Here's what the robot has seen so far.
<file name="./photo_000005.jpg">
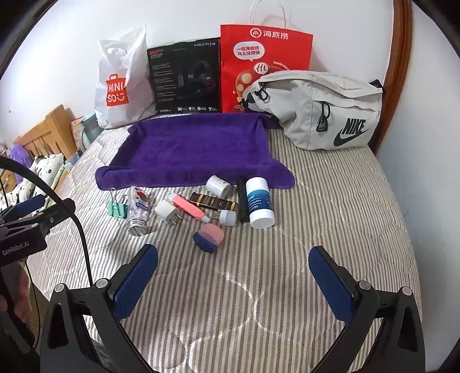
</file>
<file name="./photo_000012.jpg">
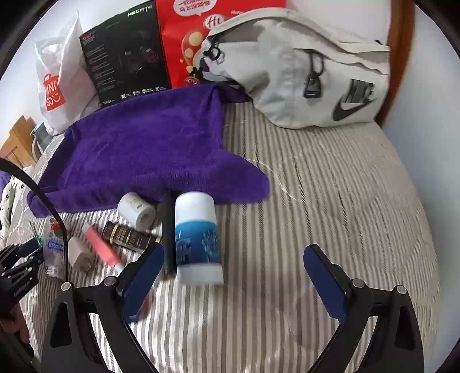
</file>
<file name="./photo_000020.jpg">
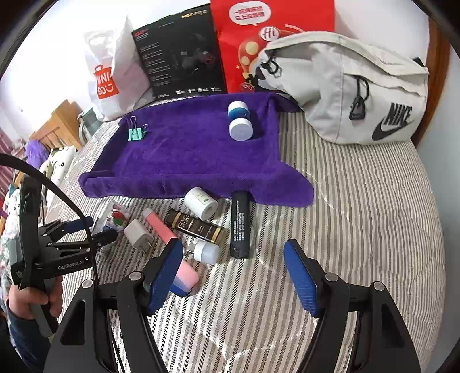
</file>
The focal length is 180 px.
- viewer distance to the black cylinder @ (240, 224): 19 centimeters
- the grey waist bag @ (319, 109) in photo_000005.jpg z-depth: 30 centimeters
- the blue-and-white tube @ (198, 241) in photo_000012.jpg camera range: 12 centimeters
